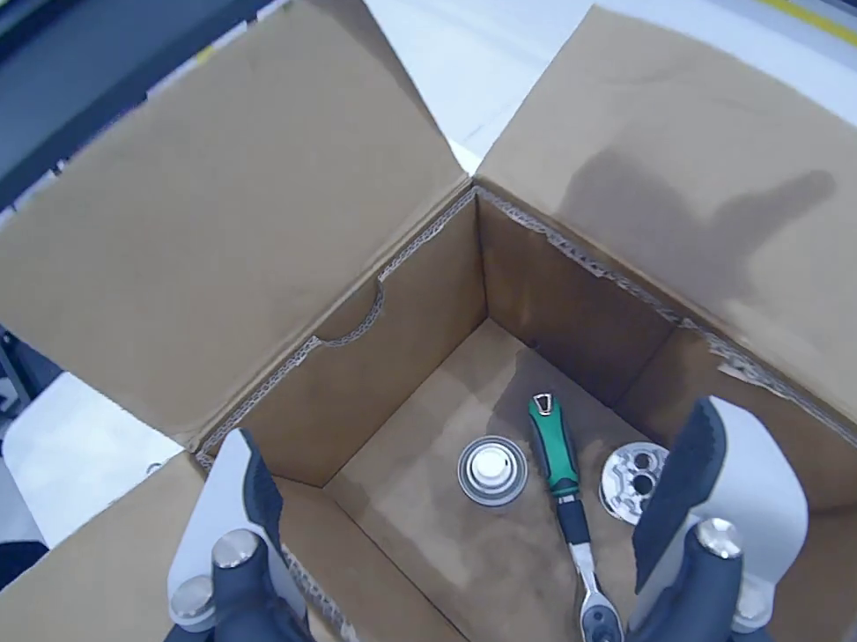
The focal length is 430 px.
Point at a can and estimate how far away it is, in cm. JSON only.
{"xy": [489, 470], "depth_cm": 32.5}
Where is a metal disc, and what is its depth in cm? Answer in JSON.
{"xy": [618, 492], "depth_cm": 29.3}
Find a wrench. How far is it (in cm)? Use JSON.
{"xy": [565, 492], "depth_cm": 32.6}
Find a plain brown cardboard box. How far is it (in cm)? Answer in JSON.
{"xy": [227, 184], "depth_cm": 19.9}
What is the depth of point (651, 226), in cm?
22.3
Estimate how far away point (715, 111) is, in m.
0.214
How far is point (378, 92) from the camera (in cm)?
21.6
